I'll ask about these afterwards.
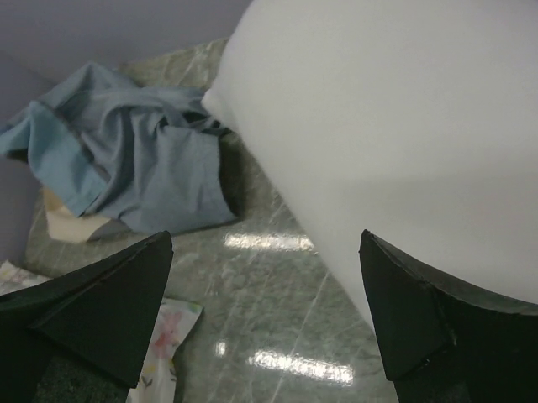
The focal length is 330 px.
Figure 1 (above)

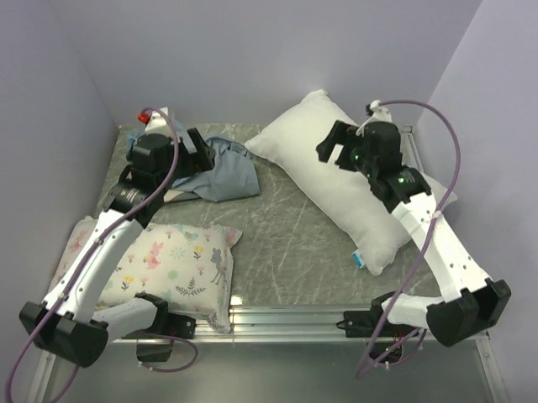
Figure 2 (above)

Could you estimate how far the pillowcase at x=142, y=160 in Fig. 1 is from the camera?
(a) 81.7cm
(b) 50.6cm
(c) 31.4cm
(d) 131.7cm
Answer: (b)
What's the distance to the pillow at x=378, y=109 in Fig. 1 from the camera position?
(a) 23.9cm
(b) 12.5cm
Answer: (a)
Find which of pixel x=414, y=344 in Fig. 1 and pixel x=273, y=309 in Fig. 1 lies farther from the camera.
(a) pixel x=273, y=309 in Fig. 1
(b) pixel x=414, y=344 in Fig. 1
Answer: (a)
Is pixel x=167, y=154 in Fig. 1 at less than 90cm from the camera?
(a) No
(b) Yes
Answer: (b)
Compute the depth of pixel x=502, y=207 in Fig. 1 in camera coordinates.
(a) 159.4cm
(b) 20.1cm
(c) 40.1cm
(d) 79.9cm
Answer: (b)
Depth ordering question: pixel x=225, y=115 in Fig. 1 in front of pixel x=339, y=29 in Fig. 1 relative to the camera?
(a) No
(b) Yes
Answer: (a)
